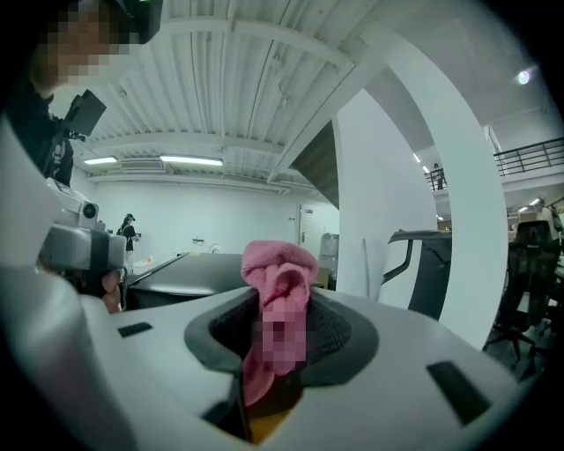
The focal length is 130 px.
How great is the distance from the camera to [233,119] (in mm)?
1601

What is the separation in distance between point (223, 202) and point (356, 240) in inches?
126.81

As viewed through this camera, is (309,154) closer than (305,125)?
No

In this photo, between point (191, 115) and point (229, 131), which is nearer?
point (191, 115)

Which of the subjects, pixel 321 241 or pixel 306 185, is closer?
pixel 321 241

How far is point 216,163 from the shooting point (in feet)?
7.19

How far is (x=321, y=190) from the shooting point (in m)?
2.80

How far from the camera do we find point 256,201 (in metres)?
3.66

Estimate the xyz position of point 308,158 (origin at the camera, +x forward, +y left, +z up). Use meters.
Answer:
(2.343, -0.559, 1.206)

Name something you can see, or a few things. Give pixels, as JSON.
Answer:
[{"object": "cloth", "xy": [280, 269]}, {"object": "fridge", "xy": [198, 273]}]

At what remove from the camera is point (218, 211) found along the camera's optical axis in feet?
10.84

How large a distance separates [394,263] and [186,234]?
3.91 metres

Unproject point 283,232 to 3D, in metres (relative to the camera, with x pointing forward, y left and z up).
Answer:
(3.869, -0.120, -0.265)

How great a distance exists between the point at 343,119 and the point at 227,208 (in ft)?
10.26

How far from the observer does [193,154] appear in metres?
2.34

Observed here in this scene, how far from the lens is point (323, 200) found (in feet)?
14.43

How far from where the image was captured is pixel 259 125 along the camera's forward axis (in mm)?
1753

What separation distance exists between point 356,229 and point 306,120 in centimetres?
138.4
